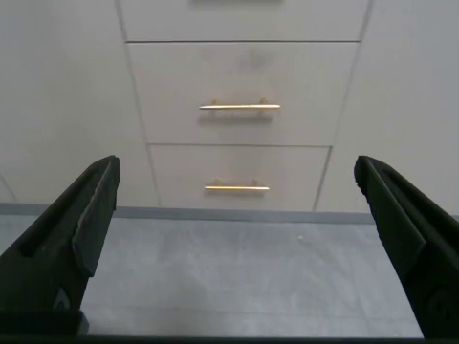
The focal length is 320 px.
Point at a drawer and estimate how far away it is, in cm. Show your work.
Pixel: (293, 75)
Opposite edges: (138, 94), (344, 94)
Span in pixels = 344 - 138 = 206 px
True span ≈ 37.9 cm
Distance = focal length * true span / span in pixels = 320 * 37.9 / 206 = 58.9 cm
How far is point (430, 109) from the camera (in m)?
0.578
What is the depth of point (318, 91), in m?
0.562
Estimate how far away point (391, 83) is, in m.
0.546
